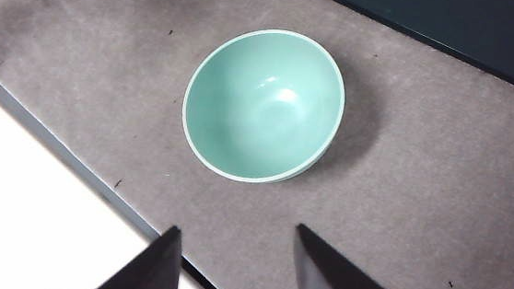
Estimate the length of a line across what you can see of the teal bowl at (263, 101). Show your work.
Real size ≈ 12.2 cm
Edge pixels: (183, 105), (344, 105)
Apparent size = 344 - 183 = 161 px
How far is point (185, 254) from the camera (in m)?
0.34
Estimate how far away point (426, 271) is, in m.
0.28
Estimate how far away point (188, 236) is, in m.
0.34
